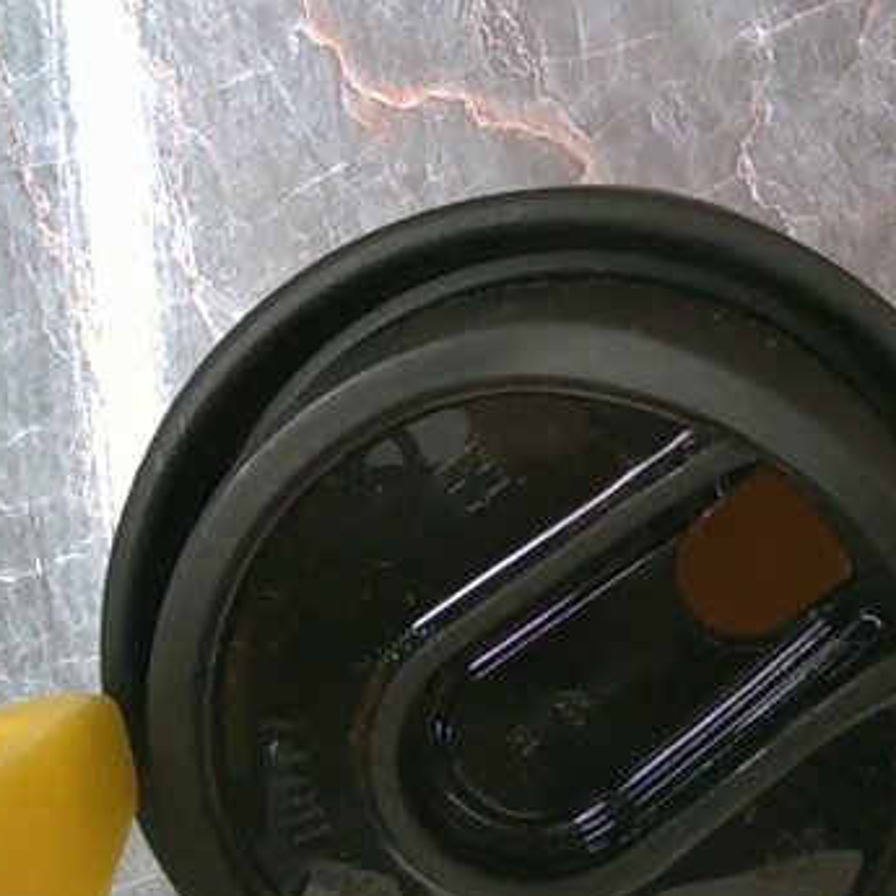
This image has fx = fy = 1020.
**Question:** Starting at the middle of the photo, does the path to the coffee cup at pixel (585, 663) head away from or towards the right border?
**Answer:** towards

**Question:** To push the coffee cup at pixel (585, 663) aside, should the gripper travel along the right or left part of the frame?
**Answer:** right

